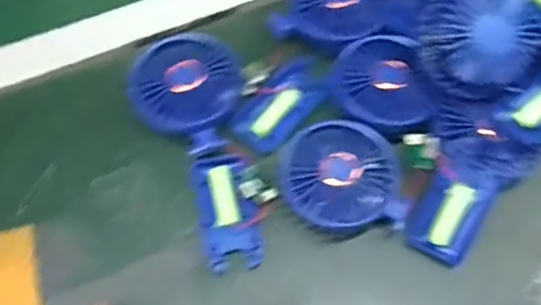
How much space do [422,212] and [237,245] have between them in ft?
0.479

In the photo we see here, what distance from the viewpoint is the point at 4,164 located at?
48.5cm

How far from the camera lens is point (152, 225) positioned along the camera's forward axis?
47.8 centimetres

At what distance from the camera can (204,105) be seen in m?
0.480

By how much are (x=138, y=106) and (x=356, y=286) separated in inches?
8.90

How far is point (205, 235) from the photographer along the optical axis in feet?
1.525

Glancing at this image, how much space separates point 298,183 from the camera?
17.62 inches

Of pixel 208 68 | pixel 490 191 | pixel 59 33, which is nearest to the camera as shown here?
pixel 490 191

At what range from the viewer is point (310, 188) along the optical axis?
17.61 inches

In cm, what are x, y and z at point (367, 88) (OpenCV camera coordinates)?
(7.9, -5.3, 48.3)

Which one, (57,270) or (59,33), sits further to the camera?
(59,33)

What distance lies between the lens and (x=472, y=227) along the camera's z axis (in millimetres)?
451

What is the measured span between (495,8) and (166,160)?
0.287m

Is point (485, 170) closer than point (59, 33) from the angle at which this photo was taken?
Yes

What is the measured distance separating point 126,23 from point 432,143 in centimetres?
30.1

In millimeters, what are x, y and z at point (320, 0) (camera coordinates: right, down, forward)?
(45, -136, 528)

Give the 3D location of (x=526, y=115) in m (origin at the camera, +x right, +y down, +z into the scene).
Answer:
(0.194, -0.028, 0.449)

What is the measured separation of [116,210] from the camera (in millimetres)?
483

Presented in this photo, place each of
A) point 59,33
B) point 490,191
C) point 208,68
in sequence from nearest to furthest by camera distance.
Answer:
point 490,191, point 208,68, point 59,33

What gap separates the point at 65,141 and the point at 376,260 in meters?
0.276

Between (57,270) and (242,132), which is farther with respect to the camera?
(242,132)

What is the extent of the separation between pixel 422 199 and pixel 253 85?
0.564 ft

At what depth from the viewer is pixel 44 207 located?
479mm
